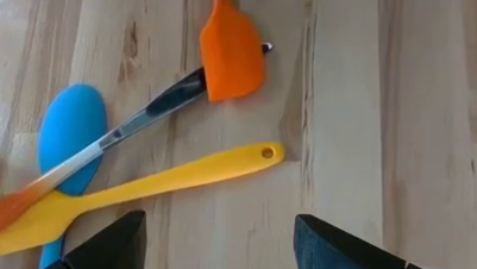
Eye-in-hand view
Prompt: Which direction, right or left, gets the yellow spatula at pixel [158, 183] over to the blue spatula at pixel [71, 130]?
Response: Left.

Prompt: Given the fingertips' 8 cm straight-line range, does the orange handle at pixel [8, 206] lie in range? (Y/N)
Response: N.

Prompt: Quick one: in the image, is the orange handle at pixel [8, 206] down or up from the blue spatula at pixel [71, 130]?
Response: Down.

